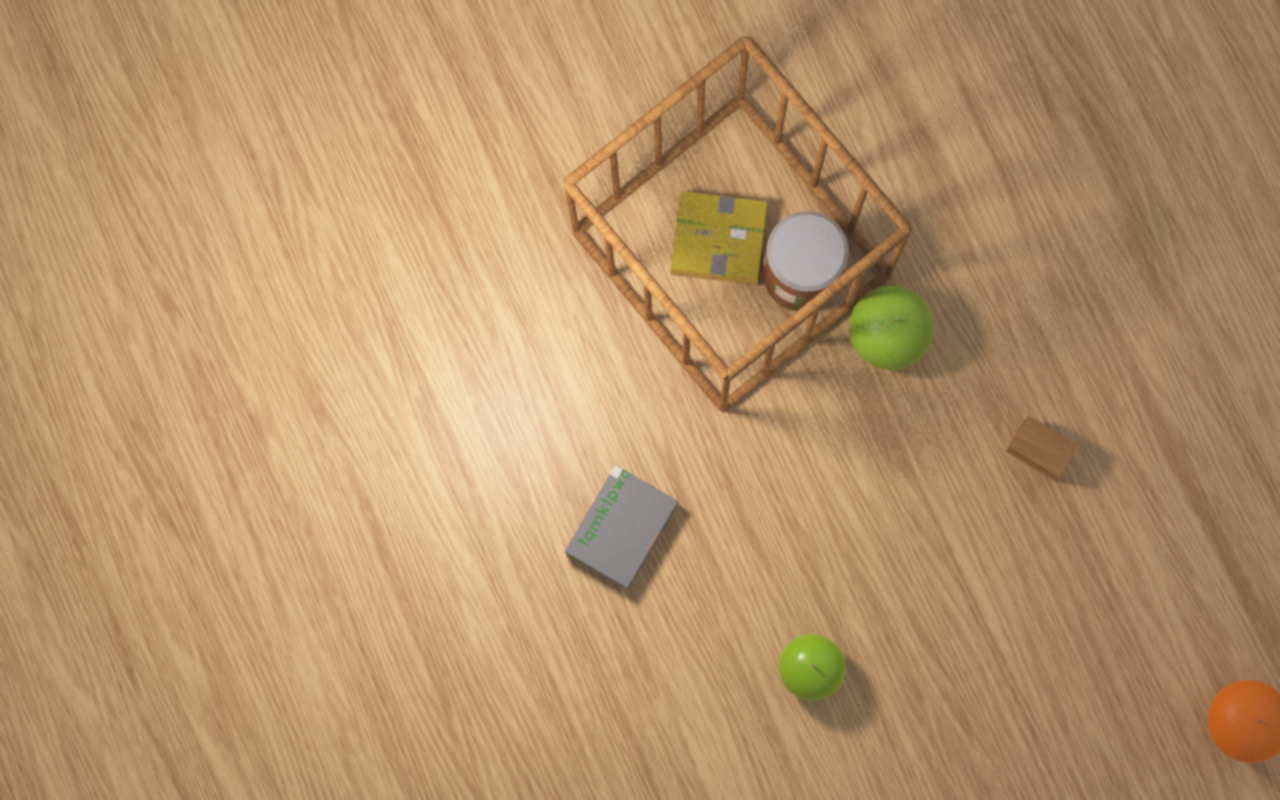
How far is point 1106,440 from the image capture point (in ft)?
7.366

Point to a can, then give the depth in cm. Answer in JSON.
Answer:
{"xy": [803, 258], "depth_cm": 216.2}

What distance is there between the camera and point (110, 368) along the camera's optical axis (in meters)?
2.269

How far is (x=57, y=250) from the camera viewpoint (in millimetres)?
2286

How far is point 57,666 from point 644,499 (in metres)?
0.569

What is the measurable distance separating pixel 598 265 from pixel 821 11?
330 millimetres

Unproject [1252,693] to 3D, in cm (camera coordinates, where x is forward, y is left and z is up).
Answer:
(214.8, -55.0, -26.3)

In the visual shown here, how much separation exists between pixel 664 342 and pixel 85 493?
563 mm

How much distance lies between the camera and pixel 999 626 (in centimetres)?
222.1

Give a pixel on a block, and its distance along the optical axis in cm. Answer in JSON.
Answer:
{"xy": [1041, 448], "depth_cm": 221.3}

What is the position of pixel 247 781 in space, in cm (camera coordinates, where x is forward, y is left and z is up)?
(221.1, 36.3, -35.2)

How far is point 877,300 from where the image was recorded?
2201 mm

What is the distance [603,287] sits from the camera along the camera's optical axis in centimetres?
227.3

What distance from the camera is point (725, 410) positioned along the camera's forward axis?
2.250 m

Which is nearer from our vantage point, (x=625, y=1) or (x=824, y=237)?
(x=824, y=237)

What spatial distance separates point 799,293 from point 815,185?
13.9cm

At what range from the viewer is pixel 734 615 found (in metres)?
2.226
